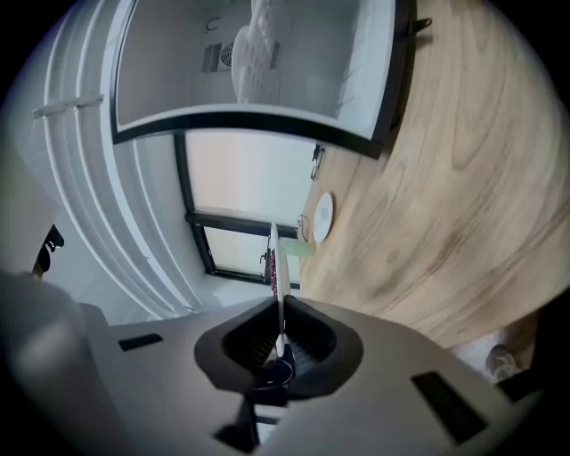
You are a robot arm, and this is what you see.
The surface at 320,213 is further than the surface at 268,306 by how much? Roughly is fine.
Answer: 342 millimeters
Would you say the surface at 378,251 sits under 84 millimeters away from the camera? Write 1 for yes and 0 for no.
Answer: 0
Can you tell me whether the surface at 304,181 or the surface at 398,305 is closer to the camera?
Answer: The surface at 398,305
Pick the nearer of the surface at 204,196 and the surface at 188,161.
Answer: The surface at 188,161
